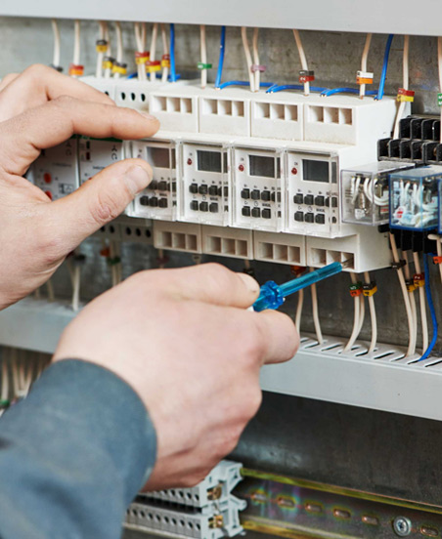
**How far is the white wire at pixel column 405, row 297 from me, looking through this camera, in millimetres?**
About 718 millimetres.

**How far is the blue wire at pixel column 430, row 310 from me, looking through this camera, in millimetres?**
About 721 millimetres.

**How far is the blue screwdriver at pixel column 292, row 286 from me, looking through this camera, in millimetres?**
About 648 millimetres.

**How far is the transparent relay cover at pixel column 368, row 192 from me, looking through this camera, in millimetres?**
About 652 millimetres.

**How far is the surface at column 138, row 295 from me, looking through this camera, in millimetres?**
About 506 millimetres.

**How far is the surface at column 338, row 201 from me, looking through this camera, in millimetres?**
About 664 millimetres.

